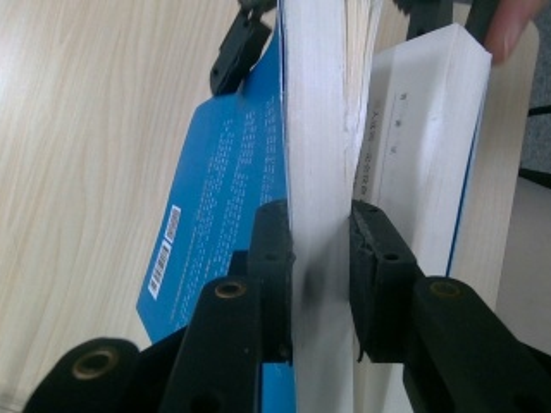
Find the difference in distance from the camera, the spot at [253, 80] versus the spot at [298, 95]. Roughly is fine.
roughly 11 centimeters

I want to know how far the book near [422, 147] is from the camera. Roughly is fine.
roughly 13 centimeters

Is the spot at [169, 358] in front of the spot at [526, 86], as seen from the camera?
yes

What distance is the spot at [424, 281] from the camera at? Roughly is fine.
roughly 7 centimeters

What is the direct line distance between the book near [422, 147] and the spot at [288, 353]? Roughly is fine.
roughly 9 centimeters

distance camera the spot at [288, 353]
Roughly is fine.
roughly 8 centimeters

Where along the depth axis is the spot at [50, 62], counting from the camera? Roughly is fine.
roughly 36 centimeters

